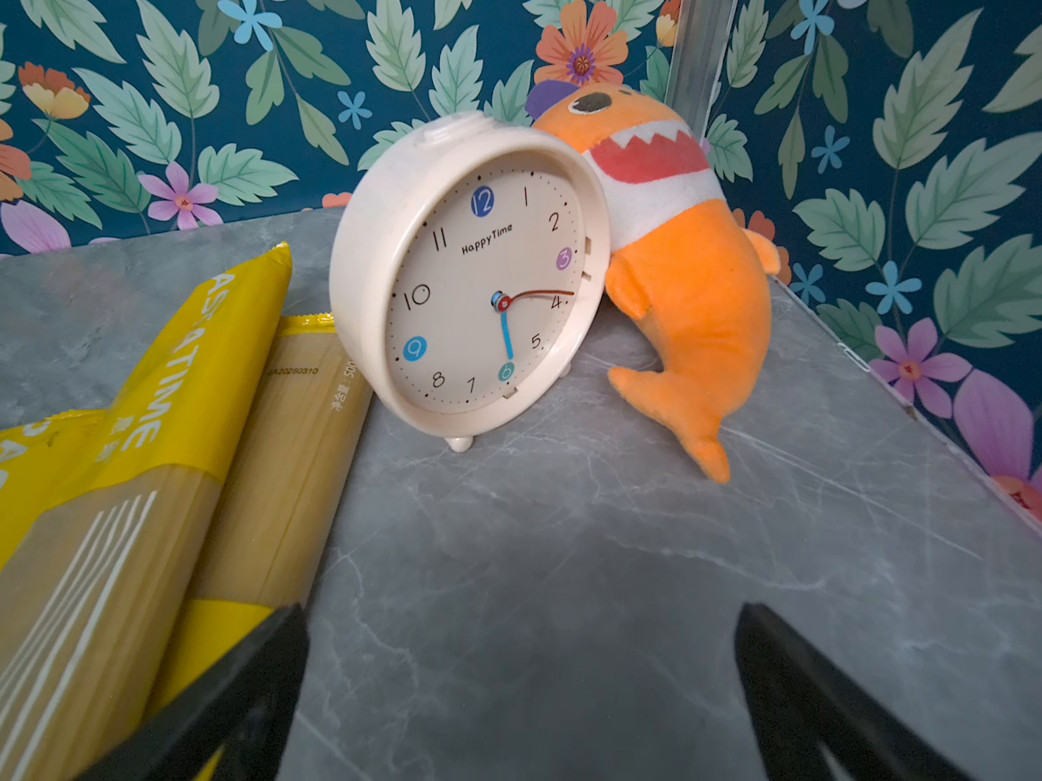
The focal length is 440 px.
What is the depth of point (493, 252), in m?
0.174
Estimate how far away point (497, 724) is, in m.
0.147
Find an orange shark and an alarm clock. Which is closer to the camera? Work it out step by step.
Orange shark: at (686, 280), depth ≈ 20.7 cm
Alarm clock: at (473, 234), depth ≈ 16.3 cm
Compare the depths: 16.3 < 20.7
Answer: alarm clock
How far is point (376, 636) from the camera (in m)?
0.165
